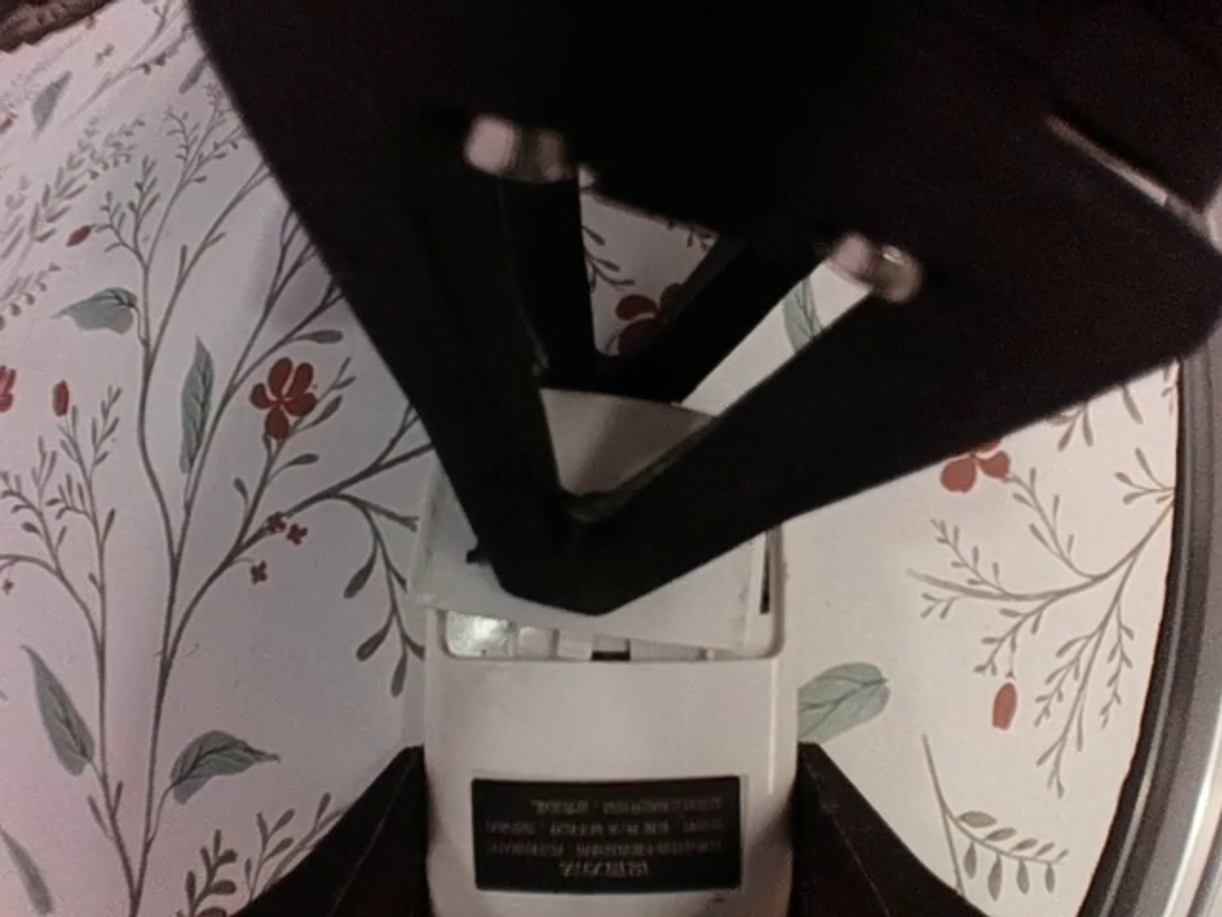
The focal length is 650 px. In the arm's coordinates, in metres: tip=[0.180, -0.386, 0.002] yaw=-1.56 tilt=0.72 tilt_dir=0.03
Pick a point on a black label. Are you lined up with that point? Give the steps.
Black label: pixel (642, 835)
Spot straight below the gripper: (607, 779)
Offset right in the image ≈ 0.005 m
Offset up in the image ≈ -0.005 m
Image right, in the arm's axes = (cos(yaw), sin(yaw)) = (cos(-1.56), sin(-1.56)) = (0.011, -1.000)
Image up, in the arm's axes = (-sin(yaw), cos(yaw)) = (1.000, 0.011)
Move = offset right × image right + offset up × image up = 0.005 × (0.011, -1.000) + (-0.005) × (1.000, 0.011) = (-0.005, -0.005) m
New position = tip + move = (0.180, -0.386) + (-0.005, -0.005) = (0.175, -0.391) m
Length of the move = √((-0.005)² + (-0.005)²) = 0.007 m
Lined up (within 0.02 m)? 0.007 < 0.02, so yes
